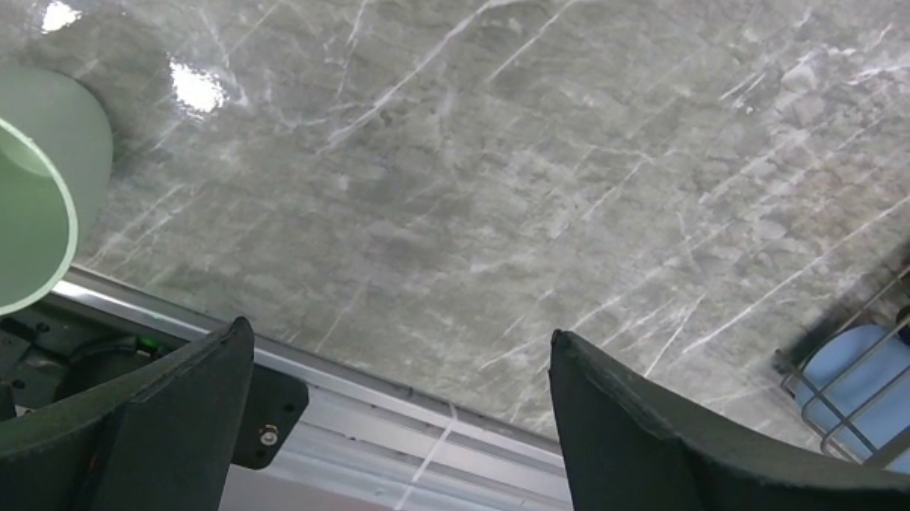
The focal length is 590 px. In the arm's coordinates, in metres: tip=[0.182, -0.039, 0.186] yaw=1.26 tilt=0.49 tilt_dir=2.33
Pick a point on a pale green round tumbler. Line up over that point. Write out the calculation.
Pale green round tumbler: pixel (27, 142)
Where the gripper would land: (330, 152)
Offset right in the image ≈ -0.100 m
Offset up in the image ≈ 0.037 m
Image right, in the arm's axes = (cos(yaw), sin(yaw)) = (cos(1.26), sin(1.26)) = (0.306, 0.952)
Image up, in the arm's axes = (-sin(yaw), cos(yaw)) = (-0.952, 0.306)
Move = offset right × image right + offset up × image up = -0.100 × (0.306, 0.952) + 0.037 × (-0.952, 0.306) = (-0.066, -0.084) m
Goal = tip + move = (0.182, -0.039) + (-0.066, -0.084) = (0.116, -0.123) m
Distance to move = √((-0.066)² + (-0.084)²) = 0.107 m
Already lined up (within 0.02 m)? 0.107 ≥ 0.02, so no
